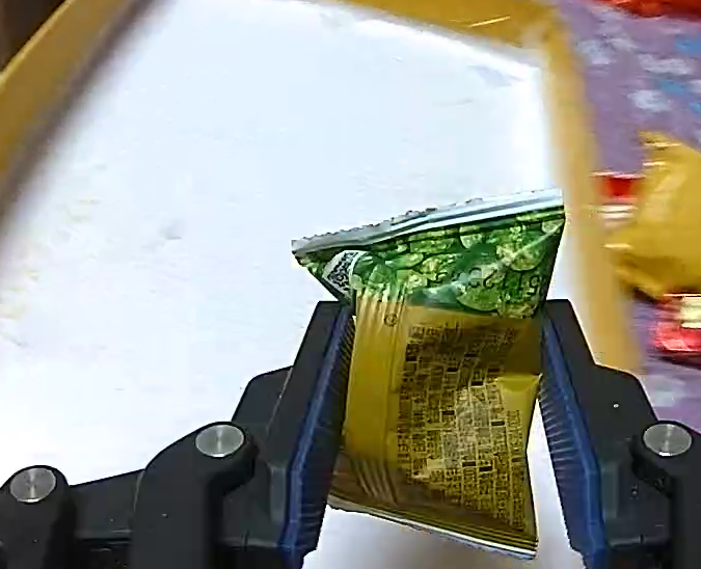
the surface at <170, 177> depth (from camera): 247 millimetres
farther object (the surface at <155, 108> | the surface at <435, 251>): The surface at <155, 108>
the surface at <601, 547> depth (from camera): 67 millimetres
camera-to-surface at <520, 86> distance: 328 millimetres
the surface at <270, 445>/the surface at <501, 413> farther from lens: The surface at <501, 413>
spatial distance the surface at <270, 445> to the surface at <435, 251>: 46 millimetres
